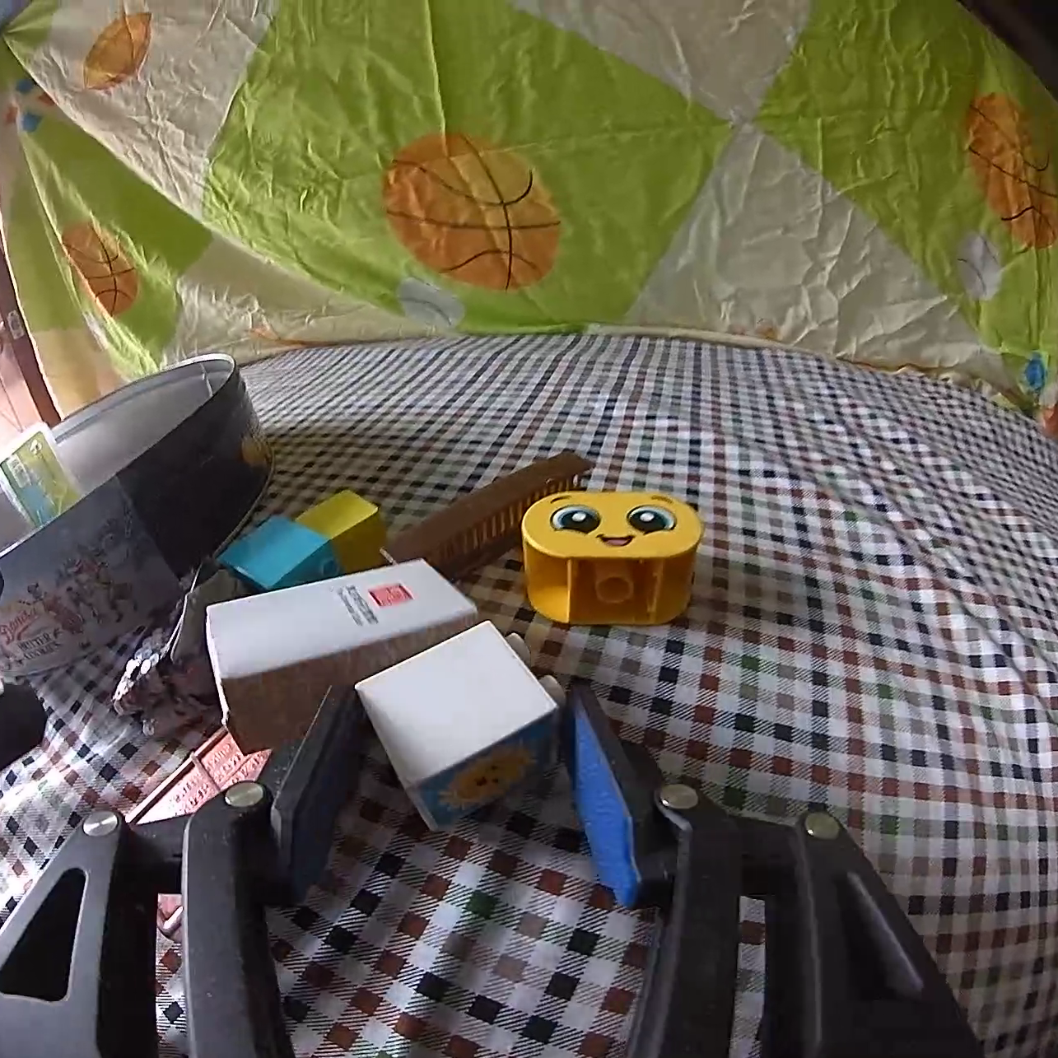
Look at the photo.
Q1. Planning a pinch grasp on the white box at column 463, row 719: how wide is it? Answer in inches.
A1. 1.5 inches

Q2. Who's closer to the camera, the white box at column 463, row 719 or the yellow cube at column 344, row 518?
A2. the white box

